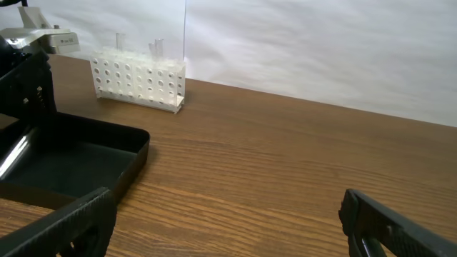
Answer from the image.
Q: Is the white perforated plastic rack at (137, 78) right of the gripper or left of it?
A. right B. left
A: B
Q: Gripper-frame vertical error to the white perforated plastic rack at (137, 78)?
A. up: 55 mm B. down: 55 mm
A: B
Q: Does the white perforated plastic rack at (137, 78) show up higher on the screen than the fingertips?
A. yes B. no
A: A
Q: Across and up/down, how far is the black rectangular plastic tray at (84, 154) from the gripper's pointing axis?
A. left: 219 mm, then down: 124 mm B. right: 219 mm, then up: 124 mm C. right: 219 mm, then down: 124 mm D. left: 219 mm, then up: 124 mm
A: A
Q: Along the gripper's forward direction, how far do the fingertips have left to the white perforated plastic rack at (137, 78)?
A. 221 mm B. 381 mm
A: B
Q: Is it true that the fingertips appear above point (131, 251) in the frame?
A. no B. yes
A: B
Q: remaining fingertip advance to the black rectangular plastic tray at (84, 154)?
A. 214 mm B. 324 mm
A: A
